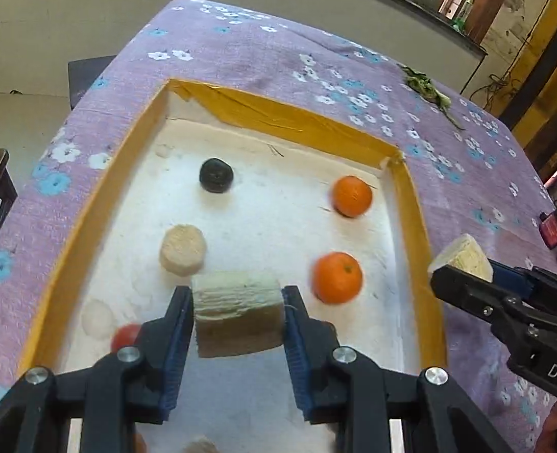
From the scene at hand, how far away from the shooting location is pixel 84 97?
0.798 feet

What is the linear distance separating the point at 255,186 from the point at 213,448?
7.53 inches

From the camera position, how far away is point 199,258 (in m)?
0.184

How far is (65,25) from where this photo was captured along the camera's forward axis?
2.942 ft

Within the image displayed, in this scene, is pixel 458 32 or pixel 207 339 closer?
pixel 207 339

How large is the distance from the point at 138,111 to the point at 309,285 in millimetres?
209

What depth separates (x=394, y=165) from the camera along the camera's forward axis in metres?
0.288

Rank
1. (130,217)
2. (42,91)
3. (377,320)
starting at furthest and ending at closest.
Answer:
(42,91) → (377,320) → (130,217)

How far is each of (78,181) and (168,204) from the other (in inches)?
2.79

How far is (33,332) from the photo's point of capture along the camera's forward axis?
0.103 m

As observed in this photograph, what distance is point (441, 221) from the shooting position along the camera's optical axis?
0.314m

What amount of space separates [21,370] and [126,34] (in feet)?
4.449

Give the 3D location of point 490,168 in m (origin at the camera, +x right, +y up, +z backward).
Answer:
(0.392, 0.098, -0.471)

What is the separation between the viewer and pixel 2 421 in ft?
0.124

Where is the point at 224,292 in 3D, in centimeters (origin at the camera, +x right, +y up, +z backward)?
(-1.8, -2.3, -10.4)

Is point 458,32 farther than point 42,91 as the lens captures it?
No

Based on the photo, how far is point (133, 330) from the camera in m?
0.137

